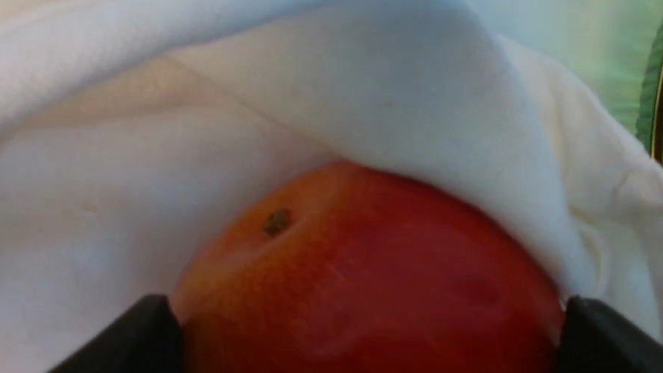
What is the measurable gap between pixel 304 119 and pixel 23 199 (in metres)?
0.070

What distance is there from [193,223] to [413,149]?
0.066 metres

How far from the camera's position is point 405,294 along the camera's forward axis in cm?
10.5

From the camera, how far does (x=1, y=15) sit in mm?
156

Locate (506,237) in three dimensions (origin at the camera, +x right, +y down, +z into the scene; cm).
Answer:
(3.2, 0.9, 12.2)

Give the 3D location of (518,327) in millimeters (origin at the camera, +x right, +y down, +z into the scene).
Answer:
(31, 23, 109)

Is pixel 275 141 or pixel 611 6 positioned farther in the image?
pixel 611 6

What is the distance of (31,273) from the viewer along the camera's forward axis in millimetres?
153

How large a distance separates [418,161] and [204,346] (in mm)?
49

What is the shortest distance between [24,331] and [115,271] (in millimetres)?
22

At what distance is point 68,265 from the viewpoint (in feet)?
0.513

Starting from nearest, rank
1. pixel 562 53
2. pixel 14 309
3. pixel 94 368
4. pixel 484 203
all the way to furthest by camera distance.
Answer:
pixel 94 368 < pixel 484 203 < pixel 14 309 < pixel 562 53

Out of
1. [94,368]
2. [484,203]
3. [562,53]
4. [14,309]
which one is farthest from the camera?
[562,53]

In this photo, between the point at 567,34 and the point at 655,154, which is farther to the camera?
the point at 567,34

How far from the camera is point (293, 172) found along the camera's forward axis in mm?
167

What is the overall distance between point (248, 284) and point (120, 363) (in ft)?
0.078

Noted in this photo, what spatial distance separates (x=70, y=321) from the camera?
155 mm

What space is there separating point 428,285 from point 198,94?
0.264 ft

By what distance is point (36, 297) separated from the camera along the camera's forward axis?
0.153 metres

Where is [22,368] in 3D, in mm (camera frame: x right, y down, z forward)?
(-67, 40, 150)

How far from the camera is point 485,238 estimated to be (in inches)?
4.63

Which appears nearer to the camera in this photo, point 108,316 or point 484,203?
point 484,203

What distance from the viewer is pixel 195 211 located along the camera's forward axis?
0.540 ft
